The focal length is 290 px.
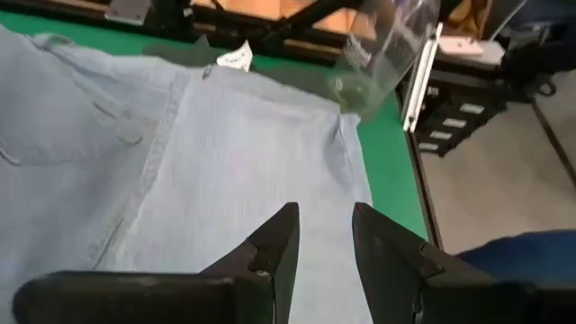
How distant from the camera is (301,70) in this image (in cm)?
43.9

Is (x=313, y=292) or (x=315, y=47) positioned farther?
(x=315, y=47)

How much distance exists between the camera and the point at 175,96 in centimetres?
33.0

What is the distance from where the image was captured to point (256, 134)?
0.330 meters

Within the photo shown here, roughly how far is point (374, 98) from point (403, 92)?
8.2cm

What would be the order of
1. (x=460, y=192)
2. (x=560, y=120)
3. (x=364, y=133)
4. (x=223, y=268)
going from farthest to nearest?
1. (x=560, y=120)
2. (x=460, y=192)
3. (x=364, y=133)
4. (x=223, y=268)

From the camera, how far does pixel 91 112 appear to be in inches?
11.81

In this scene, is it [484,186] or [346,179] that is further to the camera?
[484,186]

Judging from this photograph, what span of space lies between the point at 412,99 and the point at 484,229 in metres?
1.238

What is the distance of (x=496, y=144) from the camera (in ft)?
5.431

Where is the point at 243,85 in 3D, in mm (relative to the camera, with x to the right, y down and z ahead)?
(-57, -97, 354)

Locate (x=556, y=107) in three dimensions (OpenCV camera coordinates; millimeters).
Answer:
(1798, -389, 1948)

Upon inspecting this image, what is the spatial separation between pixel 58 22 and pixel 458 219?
59.80 inches

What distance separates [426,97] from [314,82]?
0.240 m

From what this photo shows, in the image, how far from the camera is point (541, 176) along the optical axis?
1600 mm

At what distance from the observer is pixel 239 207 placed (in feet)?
0.929

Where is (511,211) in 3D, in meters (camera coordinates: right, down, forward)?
(1.100, 0.229, 1.433)

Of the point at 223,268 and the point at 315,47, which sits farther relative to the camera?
the point at 315,47

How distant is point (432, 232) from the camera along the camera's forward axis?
355mm

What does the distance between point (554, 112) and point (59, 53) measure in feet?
8.457

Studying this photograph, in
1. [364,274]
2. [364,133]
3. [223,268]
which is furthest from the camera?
[364,133]

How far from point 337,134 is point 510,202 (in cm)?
155.4

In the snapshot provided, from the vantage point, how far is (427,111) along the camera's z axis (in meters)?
0.553
